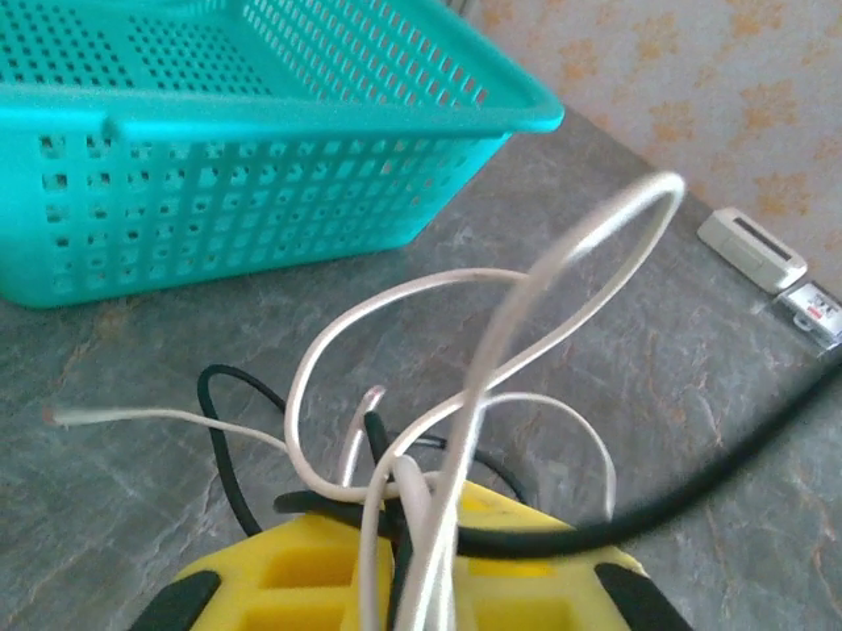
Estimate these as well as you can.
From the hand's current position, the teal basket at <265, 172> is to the left.
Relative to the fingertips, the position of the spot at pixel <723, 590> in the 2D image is lower.
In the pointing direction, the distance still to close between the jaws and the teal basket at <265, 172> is 4.5 in.
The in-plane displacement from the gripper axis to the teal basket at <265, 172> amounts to 2.2 in left and 1.5 in up.
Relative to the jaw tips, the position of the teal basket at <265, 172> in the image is higher.
